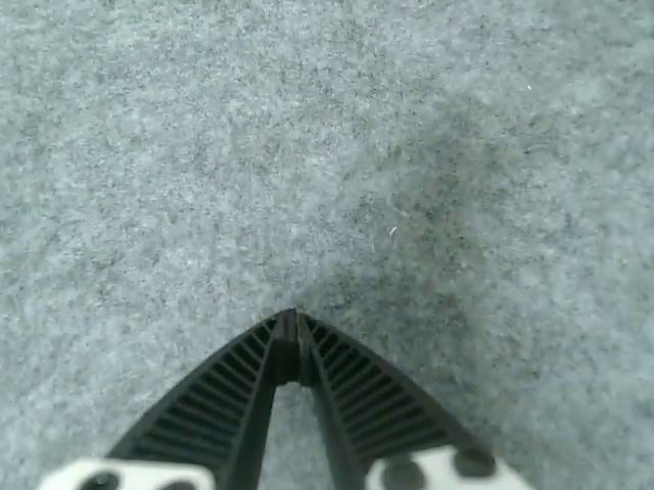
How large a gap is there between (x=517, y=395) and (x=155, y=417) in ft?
0.38

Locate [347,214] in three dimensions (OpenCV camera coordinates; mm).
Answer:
(8, -11, 170)

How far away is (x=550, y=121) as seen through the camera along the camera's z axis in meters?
0.18

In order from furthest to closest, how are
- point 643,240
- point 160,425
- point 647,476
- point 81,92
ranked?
point 81,92, point 643,240, point 647,476, point 160,425

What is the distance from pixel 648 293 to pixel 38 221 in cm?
22.0

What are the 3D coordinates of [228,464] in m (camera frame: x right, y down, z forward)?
(-0.015, 0.035, 0.074)

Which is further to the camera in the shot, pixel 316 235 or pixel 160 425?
pixel 316 235

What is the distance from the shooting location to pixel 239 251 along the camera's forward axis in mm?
167

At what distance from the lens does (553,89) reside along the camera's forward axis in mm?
183

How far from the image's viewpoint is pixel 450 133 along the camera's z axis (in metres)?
0.18

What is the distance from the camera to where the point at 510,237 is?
0.17 metres

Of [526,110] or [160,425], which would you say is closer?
[160,425]

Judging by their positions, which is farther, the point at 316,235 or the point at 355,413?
the point at 316,235

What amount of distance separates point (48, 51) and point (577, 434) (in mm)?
247

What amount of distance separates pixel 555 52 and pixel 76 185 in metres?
0.20

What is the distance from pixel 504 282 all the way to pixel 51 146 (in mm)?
178

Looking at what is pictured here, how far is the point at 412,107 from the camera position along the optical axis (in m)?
0.18

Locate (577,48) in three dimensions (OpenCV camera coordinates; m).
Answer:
(0.103, -0.080, 0.189)

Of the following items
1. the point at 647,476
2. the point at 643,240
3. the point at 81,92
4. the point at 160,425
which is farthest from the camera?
the point at 81,92

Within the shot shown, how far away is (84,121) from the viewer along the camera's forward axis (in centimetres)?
18.4

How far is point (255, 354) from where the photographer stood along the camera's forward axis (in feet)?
0.36

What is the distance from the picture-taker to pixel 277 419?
15.0cm

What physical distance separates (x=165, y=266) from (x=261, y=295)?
0.04m
